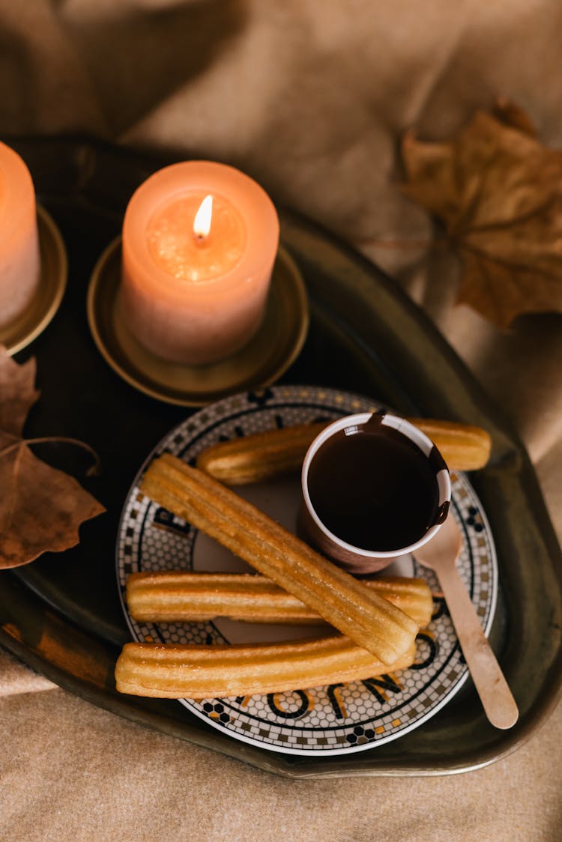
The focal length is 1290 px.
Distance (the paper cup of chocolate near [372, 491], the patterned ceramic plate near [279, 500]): 67mm.
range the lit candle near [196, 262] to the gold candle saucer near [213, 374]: 70mm.
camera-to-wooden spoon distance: 574mm.
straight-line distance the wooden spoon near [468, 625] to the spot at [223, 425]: 145mm.
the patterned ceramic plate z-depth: 602mm.
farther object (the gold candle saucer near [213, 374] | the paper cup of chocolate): The gold candle saucer.
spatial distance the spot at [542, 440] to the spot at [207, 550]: 201mm.
